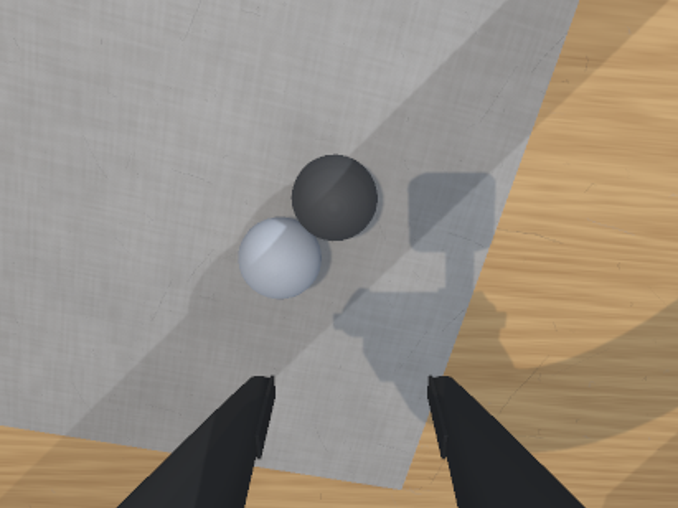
Between the spot at pixel column 665, row 230 and the ball at column 334, row 197, the more distant from the lens is the spot at pixel column 665, row 230.
The vector from the spot at pixel column 249, row 271 to the ball at column 334, row 197 has a length of 2.2 inches.
The segment joining the spot at pixel column 497, row 246 and the spot at pixel column 42, row 25 has a length of 10.2 inches.
The segment joining the spot at pixel column 665, row 230 and the spot at pixel column 593, row 371 has a length of 3.9 inches.
The spot at pixel column 568, row 421 lies at a distance from the spot at pixel column 649, row 489 of about 3.7 inches.
From the viewpoint of this photo, the spot at pixel column 249, row 271 is 8.9 inches away.
Ranking the spot at pixel column 649, row 489 and the spot at pixel column 42, row 25 by depth, the farther comes out as the spot at pixel column 649, row 489.
Of the pair the spot at pixel column 568, row 421 and the spot at pixel column 497, row 246, the one farther out is the spot at pixel column 568, row 421.
